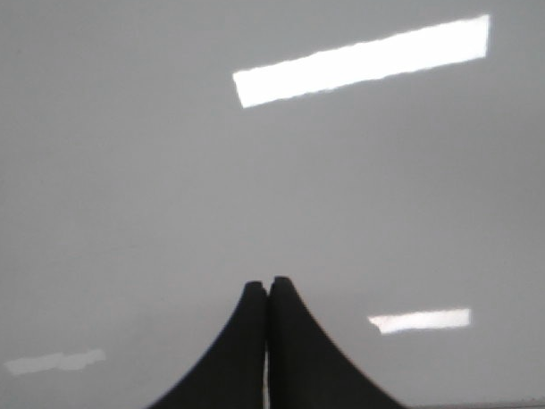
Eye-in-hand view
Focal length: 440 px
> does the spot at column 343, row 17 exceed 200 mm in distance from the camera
yes
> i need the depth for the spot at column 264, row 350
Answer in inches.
approximately 3.3 in
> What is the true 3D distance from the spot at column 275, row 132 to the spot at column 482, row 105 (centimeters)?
approximately 11.3 cm
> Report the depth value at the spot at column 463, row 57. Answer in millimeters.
approximately 243 mm
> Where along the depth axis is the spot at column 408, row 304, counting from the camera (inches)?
approximately 8.8 in
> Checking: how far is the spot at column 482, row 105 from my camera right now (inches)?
approximately 9.3 in
